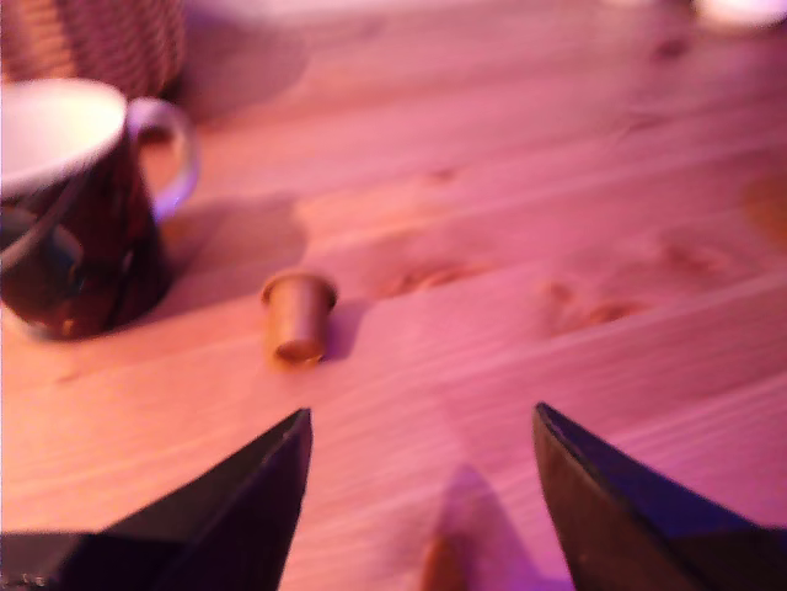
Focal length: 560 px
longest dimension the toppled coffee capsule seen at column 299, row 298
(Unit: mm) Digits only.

41

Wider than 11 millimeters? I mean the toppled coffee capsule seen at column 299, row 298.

Yes

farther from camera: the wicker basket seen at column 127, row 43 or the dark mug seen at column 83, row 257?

wicker basket

